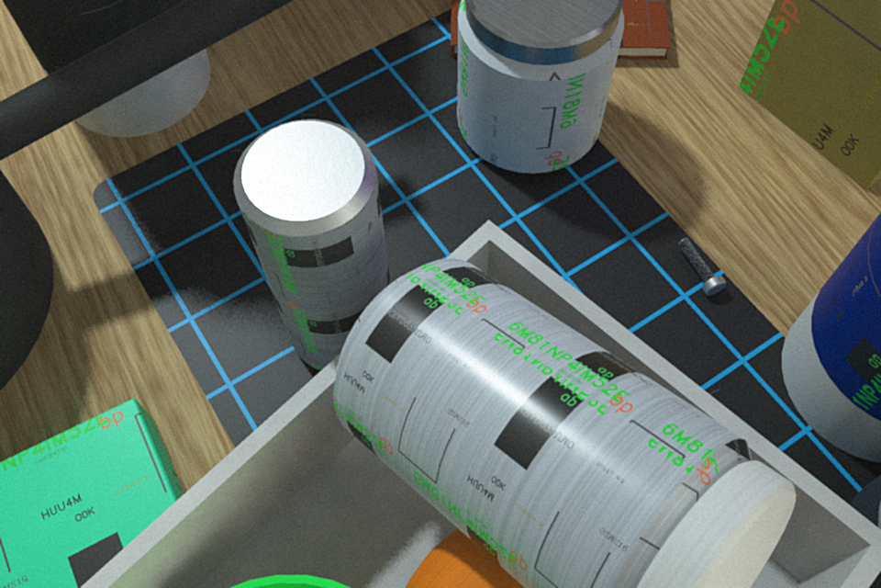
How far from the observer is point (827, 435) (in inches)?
15.98

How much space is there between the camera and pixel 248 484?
346 mm

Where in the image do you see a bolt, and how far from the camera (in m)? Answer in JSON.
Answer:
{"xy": [702, 269], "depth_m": 0.444}

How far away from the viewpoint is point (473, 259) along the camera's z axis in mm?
376

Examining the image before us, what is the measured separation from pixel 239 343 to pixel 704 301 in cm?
23.6

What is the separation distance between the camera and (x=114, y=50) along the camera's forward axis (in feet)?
1.273

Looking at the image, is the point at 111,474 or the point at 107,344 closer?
the point at 111,474

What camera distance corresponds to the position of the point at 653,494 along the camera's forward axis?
0.245 metres

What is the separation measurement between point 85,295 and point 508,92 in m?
0.241

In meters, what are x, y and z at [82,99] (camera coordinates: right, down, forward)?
(-0.160, -0.087, 0.390)

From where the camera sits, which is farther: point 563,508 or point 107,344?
point 107,344

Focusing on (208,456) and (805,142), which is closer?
(208,456)

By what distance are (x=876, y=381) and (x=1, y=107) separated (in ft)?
1.285

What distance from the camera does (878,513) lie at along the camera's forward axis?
354 mm

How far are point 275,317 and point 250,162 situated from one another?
0.443 ft

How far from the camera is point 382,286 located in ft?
1.243

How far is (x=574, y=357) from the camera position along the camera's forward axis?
0.283m

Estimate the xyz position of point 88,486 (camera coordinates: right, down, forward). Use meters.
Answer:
(-0.152, 0.083, 0.376)
